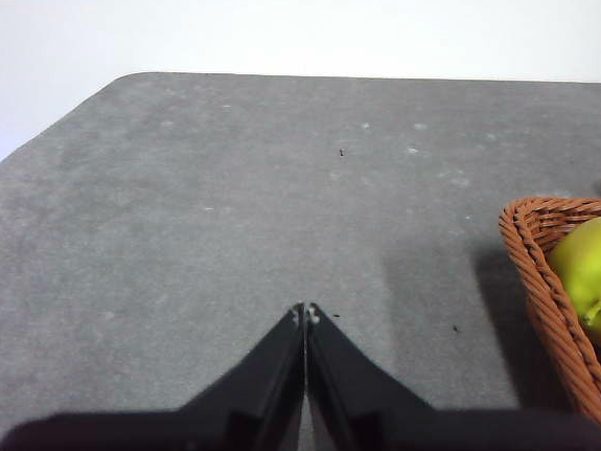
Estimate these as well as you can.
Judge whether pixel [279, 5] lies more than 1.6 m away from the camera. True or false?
False.
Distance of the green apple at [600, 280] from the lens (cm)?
Around 22.7 cm.
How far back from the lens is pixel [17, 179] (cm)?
Around 45.5 cm.
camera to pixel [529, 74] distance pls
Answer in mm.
Around 714 mm.
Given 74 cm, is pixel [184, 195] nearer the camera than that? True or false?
True.
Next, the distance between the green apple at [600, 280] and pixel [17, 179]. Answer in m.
Around 0.476 m.
